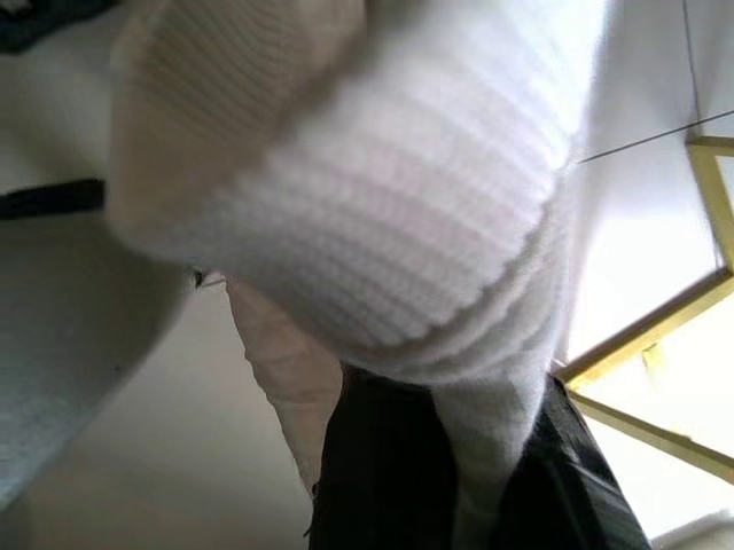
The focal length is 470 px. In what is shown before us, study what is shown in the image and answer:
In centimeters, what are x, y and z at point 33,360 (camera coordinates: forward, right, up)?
(14.5, -10.6, -2.9)

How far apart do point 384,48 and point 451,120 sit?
12mm

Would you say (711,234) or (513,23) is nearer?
(513,23)

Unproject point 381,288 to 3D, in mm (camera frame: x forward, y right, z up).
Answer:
(62, 2, -3)

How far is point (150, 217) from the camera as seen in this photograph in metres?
0.064

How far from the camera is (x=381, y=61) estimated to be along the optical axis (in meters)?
0.057

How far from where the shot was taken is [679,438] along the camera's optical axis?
0.768 m

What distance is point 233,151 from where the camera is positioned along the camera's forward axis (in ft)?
0.207

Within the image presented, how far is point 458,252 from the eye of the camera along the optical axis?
0.203ft

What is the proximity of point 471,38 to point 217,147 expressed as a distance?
3.7 cm

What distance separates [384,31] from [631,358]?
31.28 inches

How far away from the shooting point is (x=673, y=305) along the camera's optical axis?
724 millimetres

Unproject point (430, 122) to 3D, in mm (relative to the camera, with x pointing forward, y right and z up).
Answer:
(58, 8, 18)

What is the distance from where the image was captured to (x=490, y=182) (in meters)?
0.060

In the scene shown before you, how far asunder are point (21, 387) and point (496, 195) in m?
0.154

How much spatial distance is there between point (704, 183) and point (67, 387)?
0.791 meters

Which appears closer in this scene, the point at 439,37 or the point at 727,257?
the point at 439,37

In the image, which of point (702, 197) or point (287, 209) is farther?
point (702, 197)

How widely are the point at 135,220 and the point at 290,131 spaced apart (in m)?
0.027

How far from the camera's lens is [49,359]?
149 mm

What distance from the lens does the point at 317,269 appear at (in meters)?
0.063
